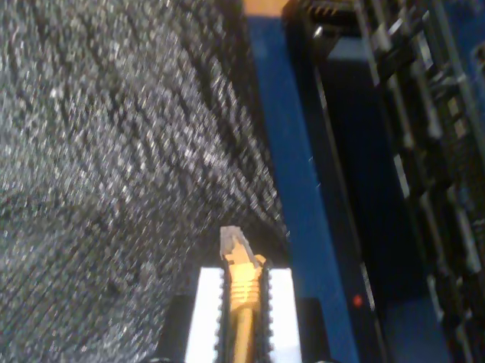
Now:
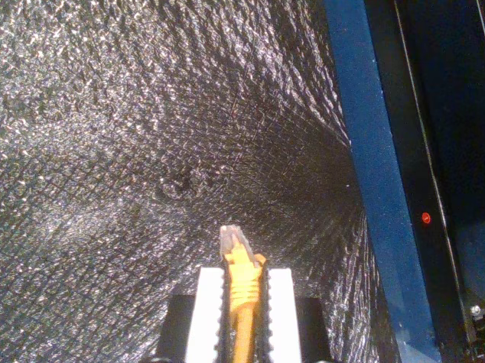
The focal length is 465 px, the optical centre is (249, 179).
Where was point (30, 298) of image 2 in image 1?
out of view
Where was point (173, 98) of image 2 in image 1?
[127, 201]
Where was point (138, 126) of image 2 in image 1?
[94, 227]
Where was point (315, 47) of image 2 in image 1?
[256, 153]
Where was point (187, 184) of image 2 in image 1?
[137, 278]
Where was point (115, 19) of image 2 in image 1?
[79, 133]
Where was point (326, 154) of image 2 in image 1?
[265, 247]
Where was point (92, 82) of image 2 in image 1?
[54, 189]
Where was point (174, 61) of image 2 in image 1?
[129, 168]
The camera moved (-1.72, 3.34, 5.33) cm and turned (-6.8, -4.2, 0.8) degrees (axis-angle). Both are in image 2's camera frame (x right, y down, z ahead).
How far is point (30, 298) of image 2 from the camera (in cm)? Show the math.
In image 1: out of view, so can't triangulate
Estimated depth ≈ 30.5 cm
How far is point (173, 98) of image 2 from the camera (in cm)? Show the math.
In image 1: (127, 201)
Lens distortion: small
Without the rotation = (127, 201) rotated by (6.8, 4.2, -0.8) degrees = (163, 147)
Disparity in y = 147 - 98 = 49 px
Pixels from centre = 147 - 179 = -32 px
Depth = (focal length * move down - pixels from centre * move ahead) / disparity = (465 * 3.34 - (-32) * 5.33) / 49 = (1553.1 - (-170.56)) / 49 = 1723.66 / 49 = 35.2 cm
